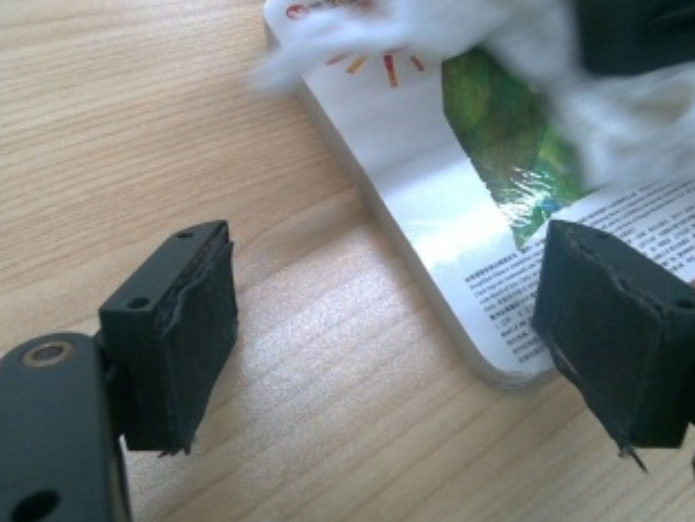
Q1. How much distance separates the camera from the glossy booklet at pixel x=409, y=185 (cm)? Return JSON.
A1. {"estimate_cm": 11.6}

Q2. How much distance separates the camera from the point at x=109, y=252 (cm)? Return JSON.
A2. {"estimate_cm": 11.4}

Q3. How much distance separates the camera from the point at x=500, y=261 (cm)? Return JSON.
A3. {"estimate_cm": 10.9}

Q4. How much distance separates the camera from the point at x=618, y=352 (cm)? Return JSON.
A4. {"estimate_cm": 7.1}

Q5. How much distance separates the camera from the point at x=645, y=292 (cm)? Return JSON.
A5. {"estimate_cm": 6.6}

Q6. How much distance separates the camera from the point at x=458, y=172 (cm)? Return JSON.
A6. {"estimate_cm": 11.9}

